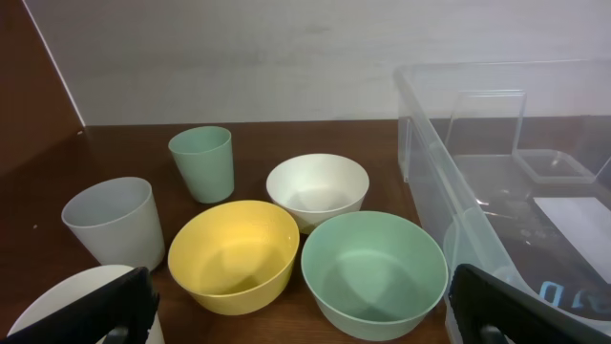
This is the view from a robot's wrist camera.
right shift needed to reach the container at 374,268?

Yep.

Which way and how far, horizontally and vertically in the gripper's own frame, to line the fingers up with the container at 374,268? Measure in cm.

The gripper should go 7 cm right and 15 cm down.

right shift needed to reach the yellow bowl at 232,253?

Nope.

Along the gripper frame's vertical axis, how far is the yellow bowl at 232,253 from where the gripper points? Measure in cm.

You'd move 14 cm down.

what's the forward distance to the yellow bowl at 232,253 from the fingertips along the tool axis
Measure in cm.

Approx. 17 cm.

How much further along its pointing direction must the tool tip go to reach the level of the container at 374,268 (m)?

Something like 0.16 m.

